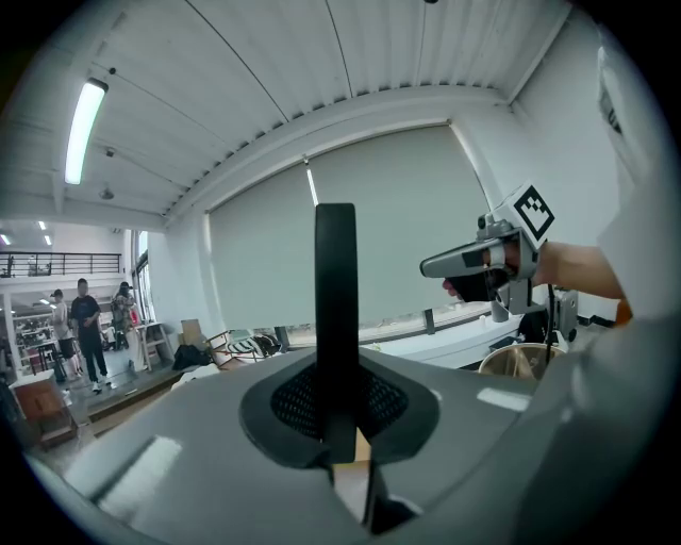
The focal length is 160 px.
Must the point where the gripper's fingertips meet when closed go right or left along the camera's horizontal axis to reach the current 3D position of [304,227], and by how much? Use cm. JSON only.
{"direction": "left", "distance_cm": 36.6}

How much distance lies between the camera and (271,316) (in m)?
1.805

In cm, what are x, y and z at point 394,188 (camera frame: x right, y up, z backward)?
(56.1, 81.9, -146.0)

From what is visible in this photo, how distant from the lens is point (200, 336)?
1.894m

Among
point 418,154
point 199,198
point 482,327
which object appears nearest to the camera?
point 482,327

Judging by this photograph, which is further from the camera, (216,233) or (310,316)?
(216,233)

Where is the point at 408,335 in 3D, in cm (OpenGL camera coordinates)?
(73.4, -68.9, -154.0)

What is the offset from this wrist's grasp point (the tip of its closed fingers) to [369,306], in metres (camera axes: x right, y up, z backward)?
(0.303, -0.299, -1.433)

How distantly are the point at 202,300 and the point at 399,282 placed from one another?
2.566m

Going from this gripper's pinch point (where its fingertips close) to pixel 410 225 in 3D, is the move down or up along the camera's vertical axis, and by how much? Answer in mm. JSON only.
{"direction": "up", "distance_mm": 491}

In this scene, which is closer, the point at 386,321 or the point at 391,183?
the point at 391,183

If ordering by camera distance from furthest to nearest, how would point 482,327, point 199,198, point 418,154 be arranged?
1. point 199,198
2. point 418,154
3. point 482,327

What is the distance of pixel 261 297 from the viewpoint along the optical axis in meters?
1.832

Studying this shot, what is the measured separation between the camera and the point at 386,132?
56.14 inches

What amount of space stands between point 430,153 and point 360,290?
1653 millimetres

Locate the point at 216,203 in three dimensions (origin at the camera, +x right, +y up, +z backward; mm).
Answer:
(-1798, 986, -1939)

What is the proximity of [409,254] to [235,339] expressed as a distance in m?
1.887

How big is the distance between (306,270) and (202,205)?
6.386 feet

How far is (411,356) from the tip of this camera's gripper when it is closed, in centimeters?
147.9

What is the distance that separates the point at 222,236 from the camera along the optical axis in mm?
1974

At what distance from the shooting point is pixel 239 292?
6.283 ft

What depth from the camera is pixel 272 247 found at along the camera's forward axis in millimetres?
1768

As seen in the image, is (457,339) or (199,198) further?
(199,198)

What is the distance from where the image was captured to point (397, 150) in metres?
1.432

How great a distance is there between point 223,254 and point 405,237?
2312 mm

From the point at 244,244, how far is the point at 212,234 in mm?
744

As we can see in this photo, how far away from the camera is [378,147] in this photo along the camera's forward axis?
4.837 feet
